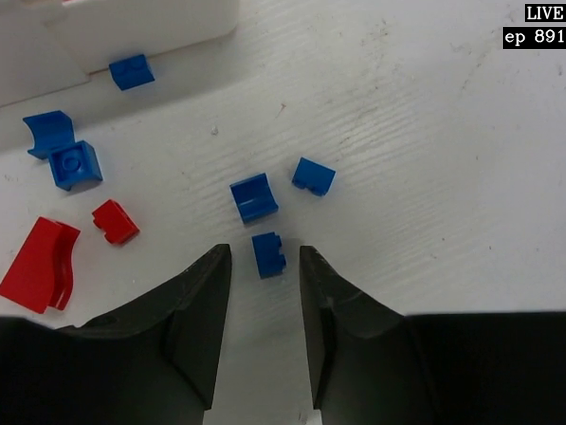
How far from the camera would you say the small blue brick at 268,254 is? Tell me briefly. Looks like 6.0 inches.
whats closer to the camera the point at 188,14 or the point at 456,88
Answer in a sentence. The closer one is the point at 188,14.
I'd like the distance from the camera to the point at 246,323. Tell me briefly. Depth: 6.0 inches.
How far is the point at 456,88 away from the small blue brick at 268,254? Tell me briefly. Just about 4.6 inches.
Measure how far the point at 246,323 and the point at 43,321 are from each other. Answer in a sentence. The distance is about 3.2 inches.
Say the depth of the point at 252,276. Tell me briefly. 6.1 inches or so.
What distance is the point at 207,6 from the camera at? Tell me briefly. Maybe 5.7 inches.
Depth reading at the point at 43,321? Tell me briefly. Somewhere near 5.8 inches.
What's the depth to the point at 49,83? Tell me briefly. Around 6.2 inches.
